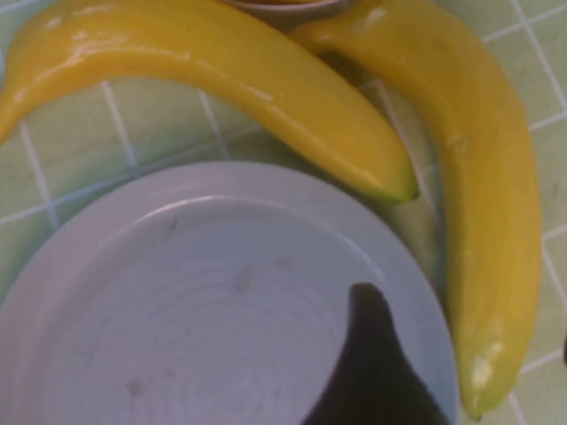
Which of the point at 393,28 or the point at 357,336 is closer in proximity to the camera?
the point at 357,336

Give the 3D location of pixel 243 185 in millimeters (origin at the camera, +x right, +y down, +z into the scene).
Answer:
(-14, -15, 235)

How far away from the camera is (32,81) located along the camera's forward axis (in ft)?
0.731

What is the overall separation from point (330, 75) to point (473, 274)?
0.327ft

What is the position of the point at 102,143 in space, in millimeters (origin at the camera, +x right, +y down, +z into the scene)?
(-78, -34, 242)

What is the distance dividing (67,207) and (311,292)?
0.114 m

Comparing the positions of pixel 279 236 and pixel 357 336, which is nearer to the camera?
pixel 357 336

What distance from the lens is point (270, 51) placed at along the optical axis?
0.217 metres

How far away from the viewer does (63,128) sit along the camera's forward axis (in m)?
0.242

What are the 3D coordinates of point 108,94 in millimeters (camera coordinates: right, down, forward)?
(-77, -57, 246)

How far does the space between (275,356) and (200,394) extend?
0.035 metres

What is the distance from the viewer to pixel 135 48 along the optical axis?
8.76 inches

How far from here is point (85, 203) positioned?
23.7 cm

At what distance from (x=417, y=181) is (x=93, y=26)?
14.9 cm

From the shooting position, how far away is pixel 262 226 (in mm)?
238

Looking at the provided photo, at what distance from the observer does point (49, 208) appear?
0.236 m

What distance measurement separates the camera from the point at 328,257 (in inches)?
9.35

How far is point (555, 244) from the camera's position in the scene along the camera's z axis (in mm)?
251

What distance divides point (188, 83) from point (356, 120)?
0.076 m

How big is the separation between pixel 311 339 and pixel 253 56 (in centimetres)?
12.3
